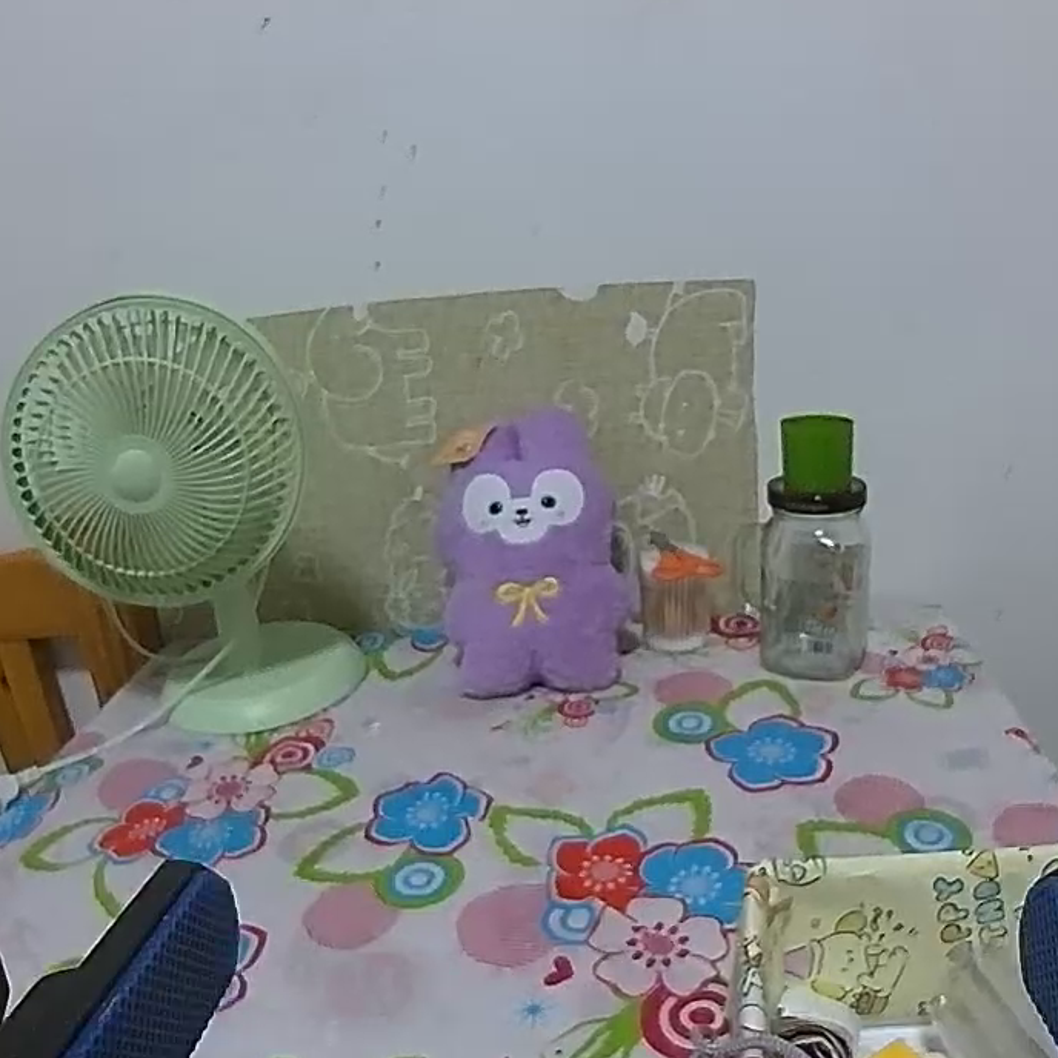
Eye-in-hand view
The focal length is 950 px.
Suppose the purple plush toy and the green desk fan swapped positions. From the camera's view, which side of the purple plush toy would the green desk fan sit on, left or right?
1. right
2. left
1
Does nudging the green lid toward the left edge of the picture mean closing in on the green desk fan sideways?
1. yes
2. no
1
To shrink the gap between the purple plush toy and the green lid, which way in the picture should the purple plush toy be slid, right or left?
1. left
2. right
2
